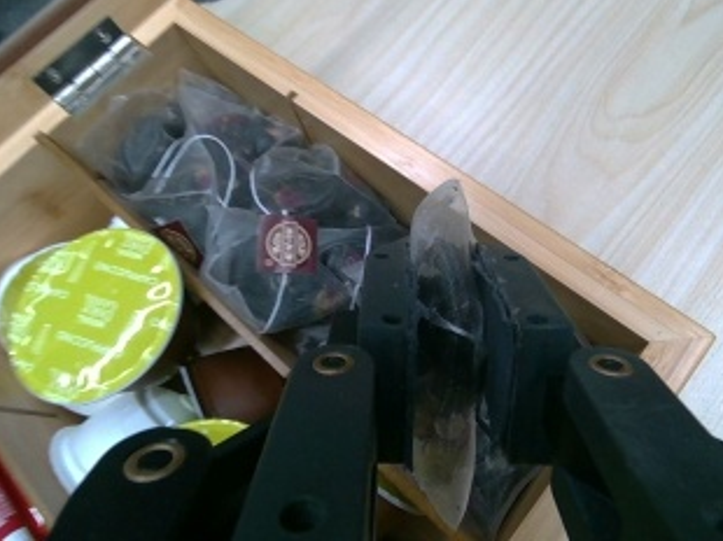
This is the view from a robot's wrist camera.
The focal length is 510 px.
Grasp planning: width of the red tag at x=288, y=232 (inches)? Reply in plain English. The red tag at x=288, y=232 measures 0.7 in across.
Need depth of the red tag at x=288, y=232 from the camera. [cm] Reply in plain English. Along the camera's viewing axis, the red tag at x=288, y=232 is 17.4 cm out.
